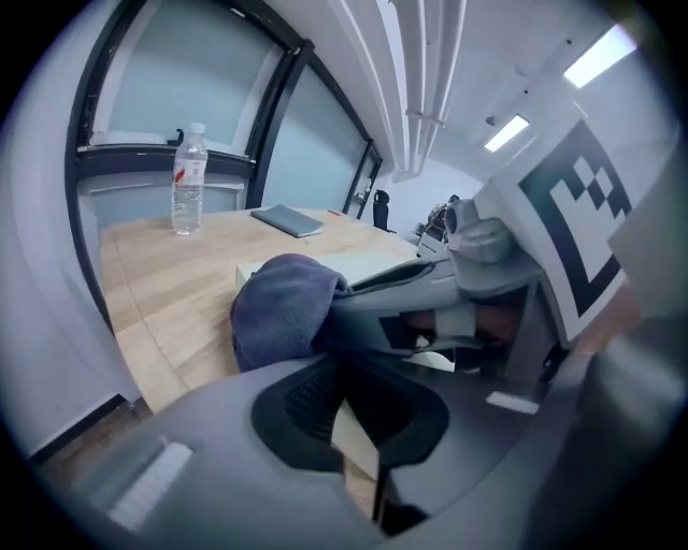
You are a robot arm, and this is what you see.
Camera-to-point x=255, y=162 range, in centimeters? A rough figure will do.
77 cm
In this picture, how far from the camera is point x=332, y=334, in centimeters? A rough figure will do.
11 cm
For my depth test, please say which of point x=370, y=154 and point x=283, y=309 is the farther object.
point x=370, y=154
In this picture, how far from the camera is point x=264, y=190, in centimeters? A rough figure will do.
100 cm
